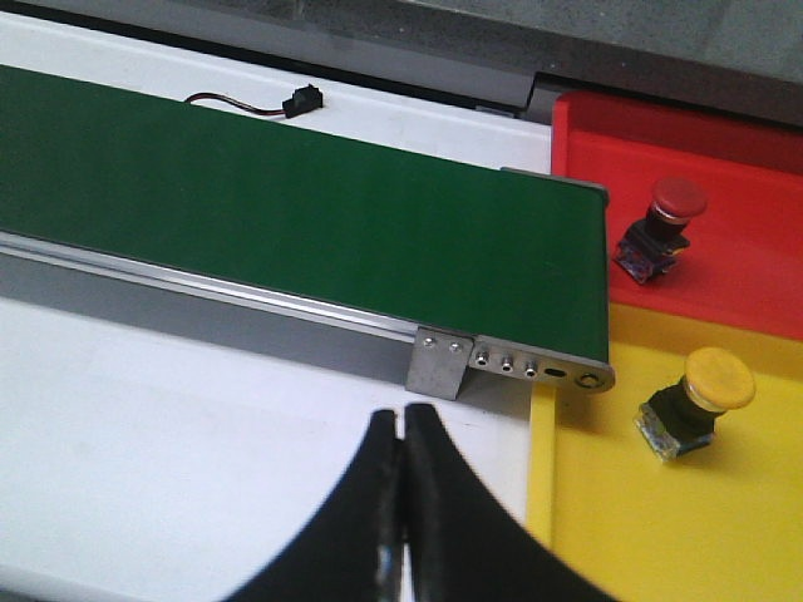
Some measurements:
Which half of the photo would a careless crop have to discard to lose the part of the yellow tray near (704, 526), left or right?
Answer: Right.
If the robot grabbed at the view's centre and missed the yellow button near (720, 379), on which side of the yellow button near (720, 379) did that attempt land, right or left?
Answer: Left.
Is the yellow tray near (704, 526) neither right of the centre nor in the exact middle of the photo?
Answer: No.
